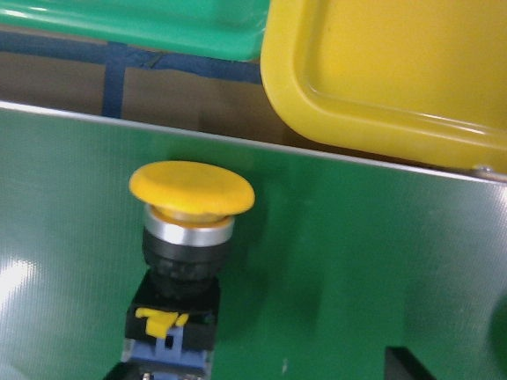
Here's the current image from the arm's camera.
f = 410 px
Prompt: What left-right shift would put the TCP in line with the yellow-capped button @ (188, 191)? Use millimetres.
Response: Left by 24 millimetres

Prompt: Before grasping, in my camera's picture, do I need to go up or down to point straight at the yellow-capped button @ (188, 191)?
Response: Up

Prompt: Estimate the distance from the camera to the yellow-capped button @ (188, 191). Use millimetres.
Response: 127 millimetres

